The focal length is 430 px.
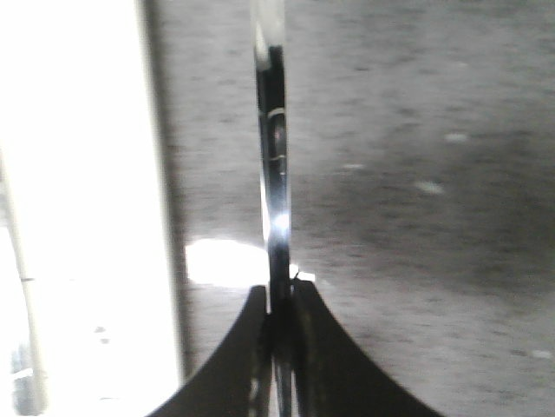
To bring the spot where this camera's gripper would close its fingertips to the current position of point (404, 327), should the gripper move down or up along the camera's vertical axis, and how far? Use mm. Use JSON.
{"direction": "down", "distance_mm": 22}

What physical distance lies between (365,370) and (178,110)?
0.141 m

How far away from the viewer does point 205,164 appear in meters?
0.185

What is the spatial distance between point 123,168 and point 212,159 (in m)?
0.040

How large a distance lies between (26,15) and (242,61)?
0.321ft

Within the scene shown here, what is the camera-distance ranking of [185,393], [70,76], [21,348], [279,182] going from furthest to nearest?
1. [21,348]
2. [70,76]
3. [279,182]
4. [185,393]

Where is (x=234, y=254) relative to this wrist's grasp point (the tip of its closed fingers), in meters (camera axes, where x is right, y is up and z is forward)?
(-0.021, 0.008, 0.071)

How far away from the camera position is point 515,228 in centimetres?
16.8

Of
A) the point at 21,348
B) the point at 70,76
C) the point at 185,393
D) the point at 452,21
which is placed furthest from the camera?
the point at 21,348

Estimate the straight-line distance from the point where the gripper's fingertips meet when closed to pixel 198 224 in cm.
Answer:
8.3

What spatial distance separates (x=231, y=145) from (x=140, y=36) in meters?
0.058

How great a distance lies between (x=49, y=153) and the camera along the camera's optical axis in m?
0.194

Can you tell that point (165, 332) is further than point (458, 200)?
Yes

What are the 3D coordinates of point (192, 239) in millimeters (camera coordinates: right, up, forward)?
(-36, -18, 189)

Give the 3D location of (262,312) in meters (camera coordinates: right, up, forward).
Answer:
(-0.003, -0.025, 0.095)

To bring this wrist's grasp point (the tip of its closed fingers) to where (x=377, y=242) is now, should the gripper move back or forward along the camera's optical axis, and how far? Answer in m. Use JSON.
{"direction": "forward", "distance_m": 0.061}

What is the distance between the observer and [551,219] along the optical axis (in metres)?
0.166

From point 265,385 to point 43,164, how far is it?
0.555ft

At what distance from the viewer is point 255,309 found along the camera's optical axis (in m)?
0.097

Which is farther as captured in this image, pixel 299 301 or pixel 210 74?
pixel 210 74

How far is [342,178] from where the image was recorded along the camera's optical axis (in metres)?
0.177

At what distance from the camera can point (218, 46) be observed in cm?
17.8

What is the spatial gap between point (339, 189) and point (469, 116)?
57mm

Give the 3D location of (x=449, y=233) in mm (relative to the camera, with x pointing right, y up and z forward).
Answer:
(70, -14, 172)

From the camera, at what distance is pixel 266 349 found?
0.085 metres

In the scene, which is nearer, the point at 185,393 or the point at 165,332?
the point at 185,393

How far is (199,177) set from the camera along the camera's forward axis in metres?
0.186
